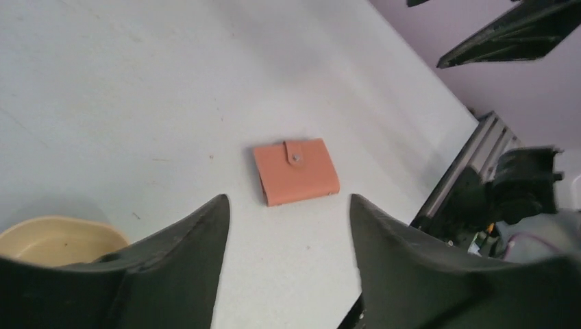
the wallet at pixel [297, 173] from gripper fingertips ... 228 mm.
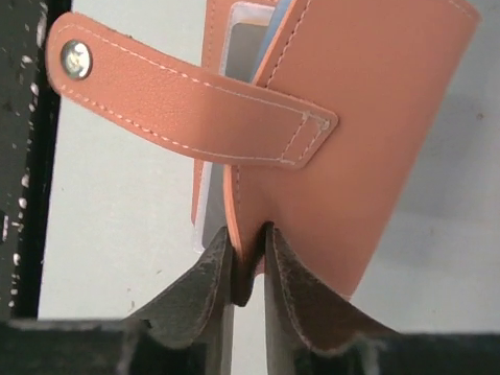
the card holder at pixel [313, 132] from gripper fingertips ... 43 mm.
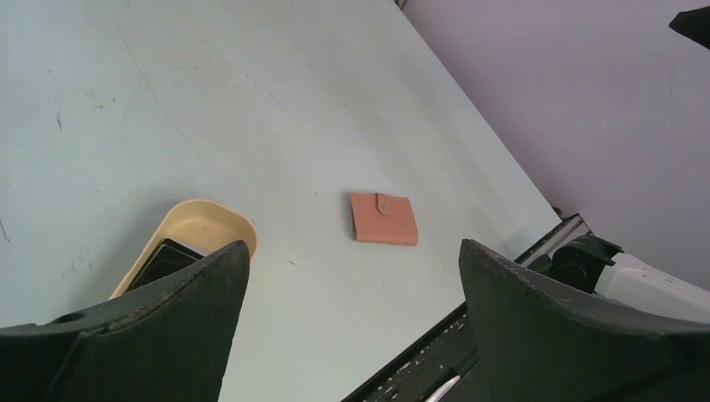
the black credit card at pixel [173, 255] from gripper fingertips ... 304 mm.
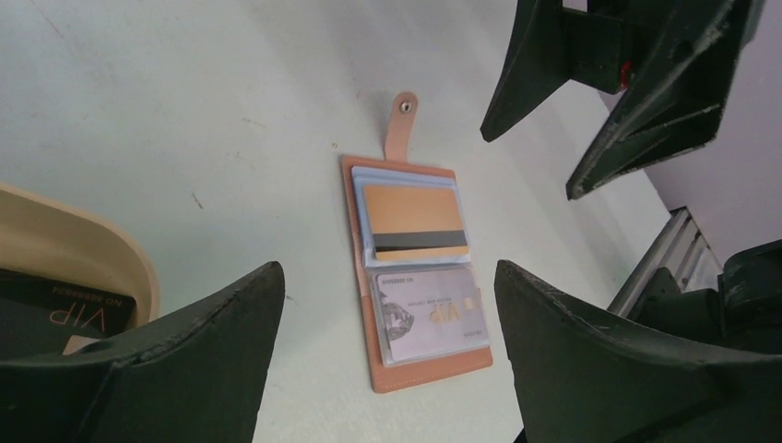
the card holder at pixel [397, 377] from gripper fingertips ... 123 mm.
